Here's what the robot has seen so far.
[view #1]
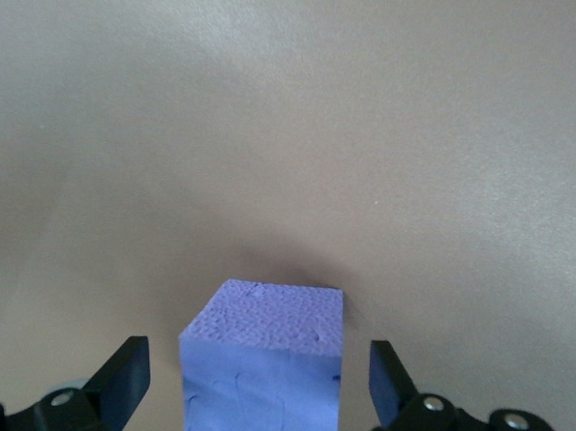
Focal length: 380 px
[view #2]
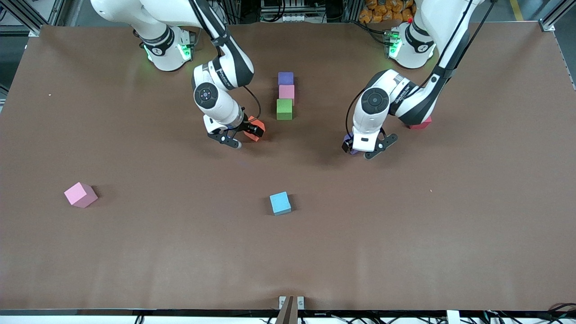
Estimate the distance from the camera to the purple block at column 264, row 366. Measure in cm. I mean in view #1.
About 12.7 centimeters
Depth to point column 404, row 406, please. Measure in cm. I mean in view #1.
About 10.9 centimeters
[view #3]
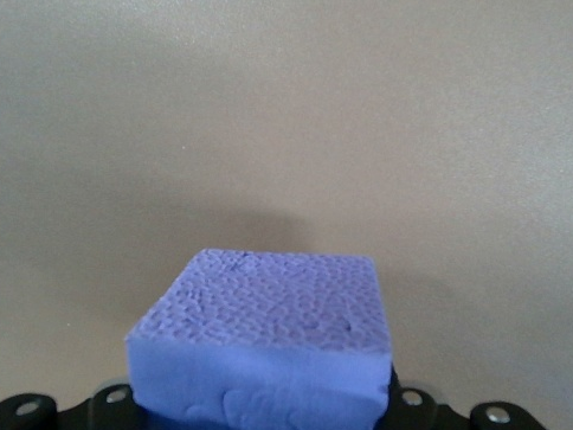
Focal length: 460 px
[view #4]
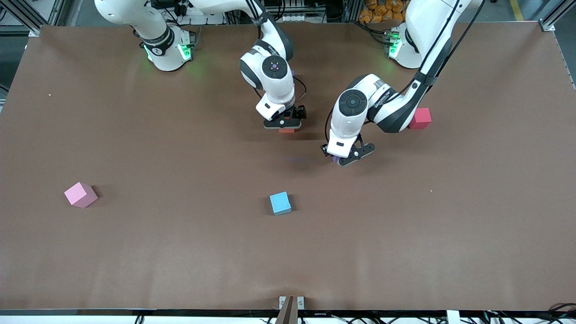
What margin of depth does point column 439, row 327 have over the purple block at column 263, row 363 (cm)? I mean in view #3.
About 11.4 centimeters
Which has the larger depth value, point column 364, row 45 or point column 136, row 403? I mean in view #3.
Point column 364, row 45
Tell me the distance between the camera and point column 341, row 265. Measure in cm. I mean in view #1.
About 18.1 centimeters
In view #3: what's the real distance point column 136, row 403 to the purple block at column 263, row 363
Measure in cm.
About 3.8 centimeters
